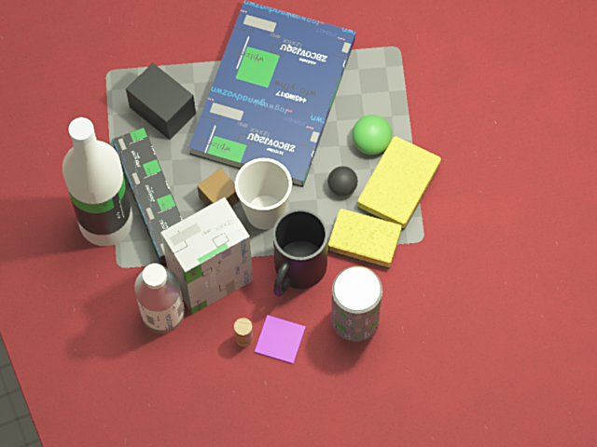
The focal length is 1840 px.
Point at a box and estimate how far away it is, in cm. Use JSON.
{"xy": [147, 186], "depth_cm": 256.0}
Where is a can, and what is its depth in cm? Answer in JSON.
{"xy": [356, 304], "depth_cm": 240.3}
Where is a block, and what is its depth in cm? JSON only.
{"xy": [217, 189], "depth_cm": 255.4}
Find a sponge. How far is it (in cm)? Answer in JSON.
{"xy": [364, 238], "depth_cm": 253.9}
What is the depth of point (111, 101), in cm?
265.4
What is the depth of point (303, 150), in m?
2.596
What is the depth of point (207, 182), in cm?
255.8
